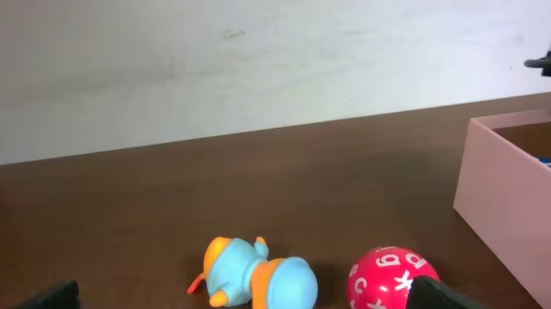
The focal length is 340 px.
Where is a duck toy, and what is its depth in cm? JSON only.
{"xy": [244, 278], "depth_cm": 28.0}
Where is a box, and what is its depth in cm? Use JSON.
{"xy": [518, 201], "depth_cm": 26.1}
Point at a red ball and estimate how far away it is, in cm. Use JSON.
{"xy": [384, 272], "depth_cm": 23.3}
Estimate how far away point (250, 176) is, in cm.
48.7
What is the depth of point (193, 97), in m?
0.597
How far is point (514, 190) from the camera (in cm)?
26.4
